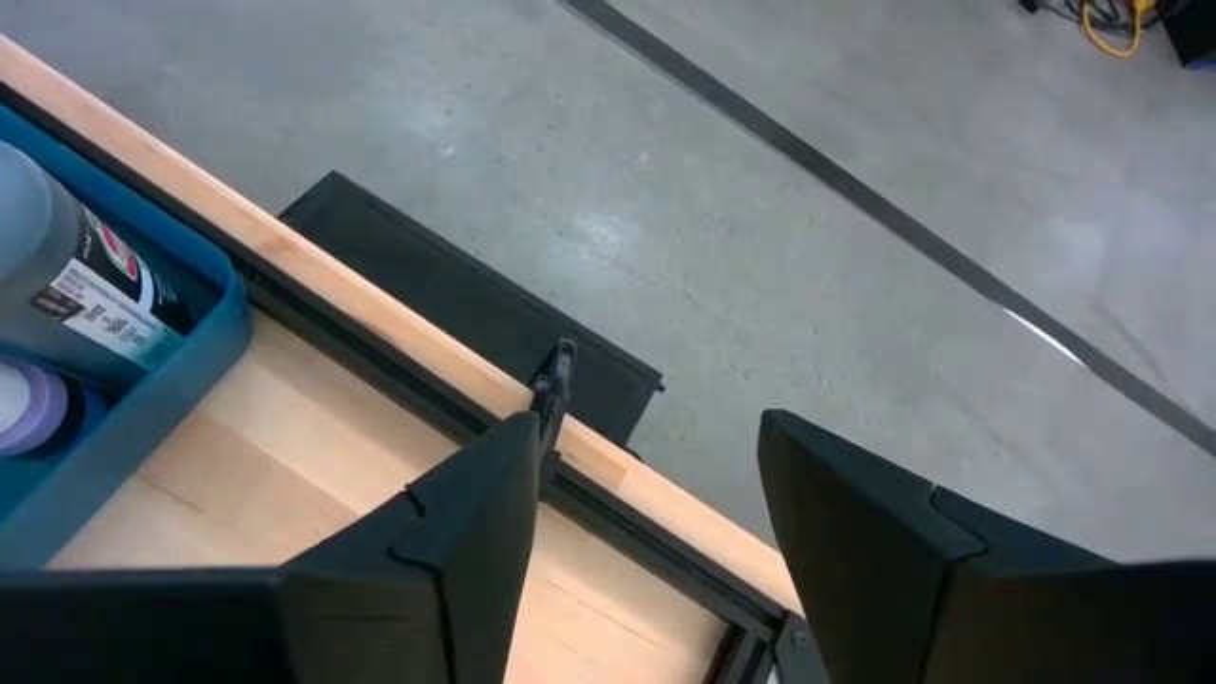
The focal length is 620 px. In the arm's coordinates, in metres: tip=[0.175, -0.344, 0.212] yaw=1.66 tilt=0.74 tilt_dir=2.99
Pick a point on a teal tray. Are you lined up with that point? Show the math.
Teal tray: at (206, 350)
Spot straight below the gripper: (532, 524)
Gap right in the image ≈ -0.145 m
Gap up in the image ≈ 0.062 m
Image right, in the arm's axes = (cos(yaw), sin(yaw)) = (cos(1.66), sin(1.66)) = (-0.089, 0.996)
Image up, in the arm's axes = (-sin(yaw), cos(yaw)) = (-0.996, -0.089)
Move = gap right × image right + gap up × image up = -0.145 × (-0.089, 0.996) + 0.062 × (-0.996, -0.089) = (-0.049, -0.150) m
New position = tip + move = (0.175, -0.344) + (-0.049, -0.150) = (0.126, -0.494) m
Distance to move = √((-0.049)² + (-0.150)²) = 0.158 m
Lined up (within 0.02 m)? 0.158 ≥ 0.02, so no
